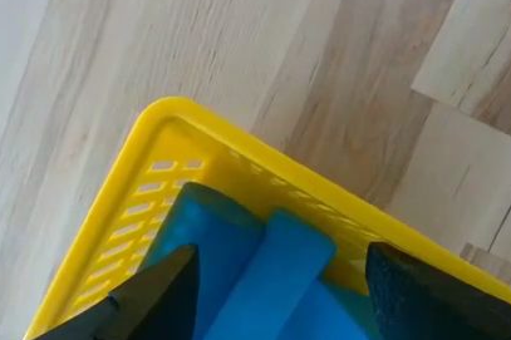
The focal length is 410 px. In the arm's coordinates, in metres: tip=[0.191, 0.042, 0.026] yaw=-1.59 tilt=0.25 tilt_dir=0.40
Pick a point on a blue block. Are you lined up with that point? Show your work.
Blue block: pixel (294, 252)
Spot straight below the gripper: (290, 248)
Offset right in the picture ≈ 0.002 m
Offset up in the picture ≈ -0.001 m
Picture right, in the arm's axes = (cos(yaw), sin(yaw)) = (cos(-1.59), sin(-1.59)) = (-0.019, -1.000)
Picture up, in the arm's axes = (-sin(yaw), cos(yaw)) = (1.000, -0.019)
Move = offset right · picture right + offset up · picture up = 0.002 · (-0.019, -1.000) + (-0.001) · (1.000, -0.019) = (-0.001, -0.002) m
Target = tip + move = (0.191, 0.042) + (-0.001, -0.002) = (0.190, 0.040) m
Length of the move = √((-0.001)² + (-0.002)²) = 0.002 m
Lined up (within 0.02 m)? 0.002 < 0.02, so yes
